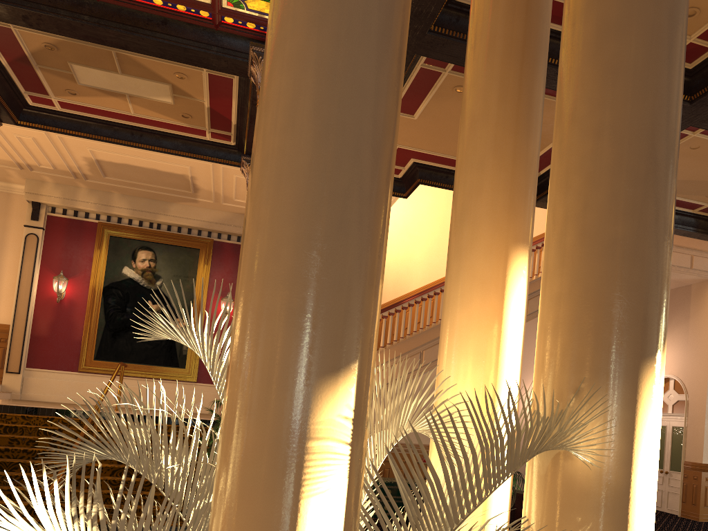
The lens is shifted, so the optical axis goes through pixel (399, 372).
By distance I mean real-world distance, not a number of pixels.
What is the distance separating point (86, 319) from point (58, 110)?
5354 mm

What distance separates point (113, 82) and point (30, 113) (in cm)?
199

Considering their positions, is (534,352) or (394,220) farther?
(534,352)

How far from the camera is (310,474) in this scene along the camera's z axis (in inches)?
51.0

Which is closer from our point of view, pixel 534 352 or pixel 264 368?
pixel 264 368

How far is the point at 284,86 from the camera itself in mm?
1363

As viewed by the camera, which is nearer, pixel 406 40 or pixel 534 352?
pixel 406 40

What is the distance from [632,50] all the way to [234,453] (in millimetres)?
1439

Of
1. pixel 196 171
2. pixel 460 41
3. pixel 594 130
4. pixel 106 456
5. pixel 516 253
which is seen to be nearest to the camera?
pixel 594 130

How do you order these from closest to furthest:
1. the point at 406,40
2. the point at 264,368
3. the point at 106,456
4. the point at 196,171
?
the point at 264,368 < the point at 406,40 < the point at 106,456 < the point at 196,171

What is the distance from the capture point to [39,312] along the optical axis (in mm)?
13365

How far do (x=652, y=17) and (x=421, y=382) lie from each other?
10.6 metres

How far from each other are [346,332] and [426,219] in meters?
15.5

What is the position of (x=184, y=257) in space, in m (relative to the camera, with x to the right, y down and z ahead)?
(-5.19, -2.73, 14.26)

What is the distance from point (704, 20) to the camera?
622cm

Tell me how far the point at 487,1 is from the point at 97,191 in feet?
43.8

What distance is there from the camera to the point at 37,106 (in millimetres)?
9343

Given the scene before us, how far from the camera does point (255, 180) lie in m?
1.39

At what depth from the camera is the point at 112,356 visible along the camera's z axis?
13.7 metres

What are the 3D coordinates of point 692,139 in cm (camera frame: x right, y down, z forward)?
(417, -338, 871)

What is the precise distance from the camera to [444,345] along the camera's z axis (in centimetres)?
244

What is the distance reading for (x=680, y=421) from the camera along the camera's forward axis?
1500cm

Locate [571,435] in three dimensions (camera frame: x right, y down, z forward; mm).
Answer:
(442, 164, 1552)
